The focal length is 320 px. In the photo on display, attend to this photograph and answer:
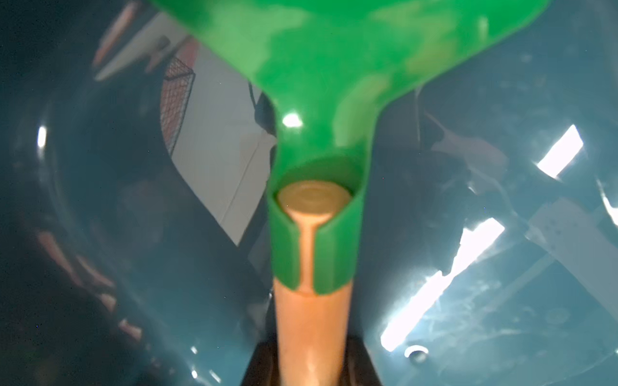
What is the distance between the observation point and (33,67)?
0.06m

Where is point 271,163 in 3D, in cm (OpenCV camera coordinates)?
(-0.9, -0.7, 7.5)

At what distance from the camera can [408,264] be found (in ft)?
0.28

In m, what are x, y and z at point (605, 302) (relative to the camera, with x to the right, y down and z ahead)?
(0.074, 0.025, 0.080)

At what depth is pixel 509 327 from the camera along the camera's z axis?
8.9 cm

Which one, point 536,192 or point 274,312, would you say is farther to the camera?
point 274,312

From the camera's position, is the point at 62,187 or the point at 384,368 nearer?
the point at 62,187

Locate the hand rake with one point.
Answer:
(335,38)

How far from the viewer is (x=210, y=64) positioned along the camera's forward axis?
0.06m

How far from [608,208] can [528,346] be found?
0.141ft

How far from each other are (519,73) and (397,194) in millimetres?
34

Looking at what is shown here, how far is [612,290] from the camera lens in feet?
0.26

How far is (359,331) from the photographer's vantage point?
0.10m

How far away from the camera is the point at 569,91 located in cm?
5.8

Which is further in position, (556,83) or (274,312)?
(274,312)

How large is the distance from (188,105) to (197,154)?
0.01 metres

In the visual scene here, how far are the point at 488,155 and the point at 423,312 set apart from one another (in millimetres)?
47

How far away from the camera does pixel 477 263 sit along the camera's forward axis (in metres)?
0.08
